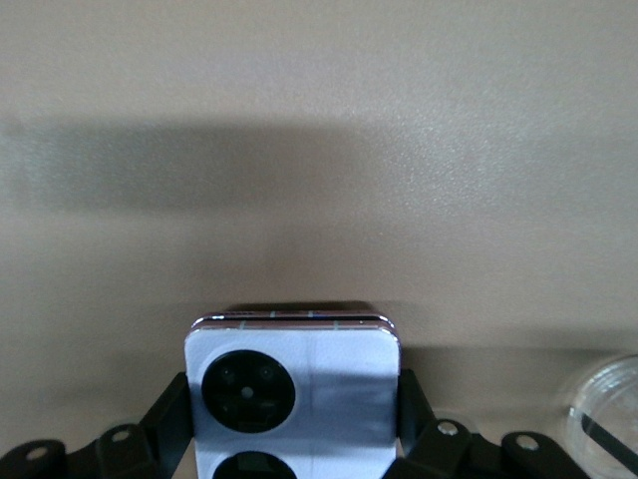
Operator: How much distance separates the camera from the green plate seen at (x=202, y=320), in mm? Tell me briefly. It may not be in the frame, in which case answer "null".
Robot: null
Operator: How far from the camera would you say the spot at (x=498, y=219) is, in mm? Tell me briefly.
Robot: The distance from the camera to the spot at (x=498, y=219) is 143 mm.
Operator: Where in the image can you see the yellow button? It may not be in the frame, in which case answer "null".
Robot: null
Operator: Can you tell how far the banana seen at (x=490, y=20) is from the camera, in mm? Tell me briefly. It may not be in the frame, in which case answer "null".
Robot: null
